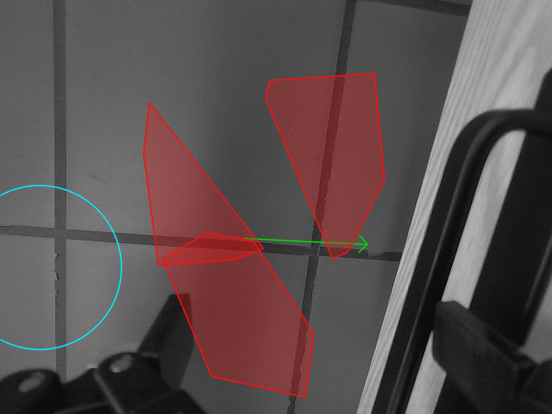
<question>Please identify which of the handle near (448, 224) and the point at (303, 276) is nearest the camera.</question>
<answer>the handle near (448, 224)</answer>
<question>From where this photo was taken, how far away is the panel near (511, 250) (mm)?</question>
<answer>149 mm</answer>
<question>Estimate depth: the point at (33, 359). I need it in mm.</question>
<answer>400 mm</answer>
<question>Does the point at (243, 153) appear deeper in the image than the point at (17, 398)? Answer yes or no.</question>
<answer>yes</answer>
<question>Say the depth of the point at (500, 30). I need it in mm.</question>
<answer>239 mm</answer>
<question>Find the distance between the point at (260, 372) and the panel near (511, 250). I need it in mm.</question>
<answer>339 mm</answer>
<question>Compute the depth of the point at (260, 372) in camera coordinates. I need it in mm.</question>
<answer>428 mm</answer>
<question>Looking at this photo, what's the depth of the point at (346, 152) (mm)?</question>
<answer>381 mm</answer>
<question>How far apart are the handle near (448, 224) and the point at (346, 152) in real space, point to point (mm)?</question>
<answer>254 mm</answer>
